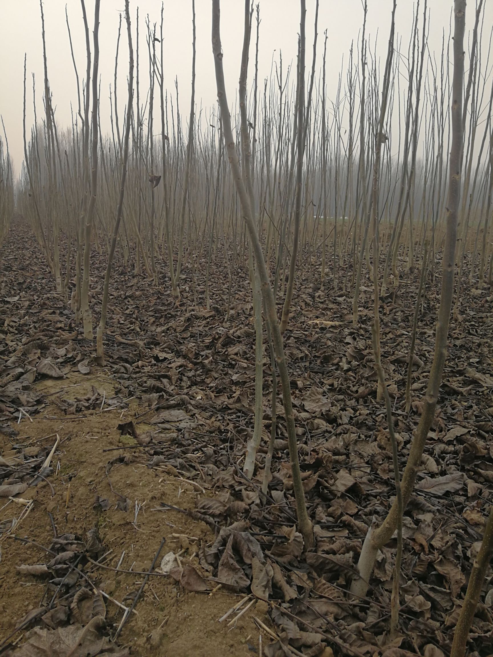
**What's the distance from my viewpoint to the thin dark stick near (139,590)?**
89.2 cm.

